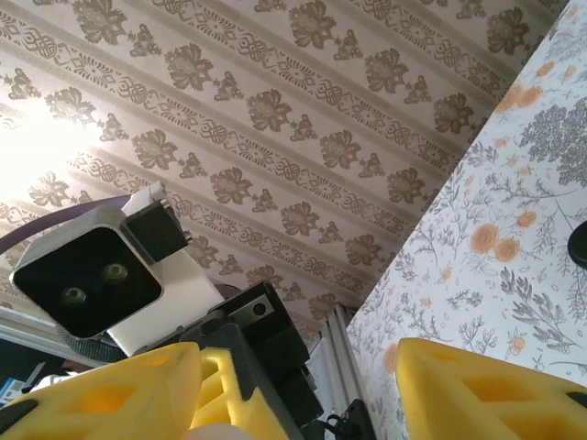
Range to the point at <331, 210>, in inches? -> 25.4 in
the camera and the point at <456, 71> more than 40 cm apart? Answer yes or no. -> Yes
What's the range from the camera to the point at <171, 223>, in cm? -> 15.3 cm
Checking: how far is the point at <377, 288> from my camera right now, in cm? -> 61.0 cm
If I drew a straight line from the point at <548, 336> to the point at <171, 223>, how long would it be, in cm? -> 33.7 cm
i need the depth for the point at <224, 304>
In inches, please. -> 6.7 in
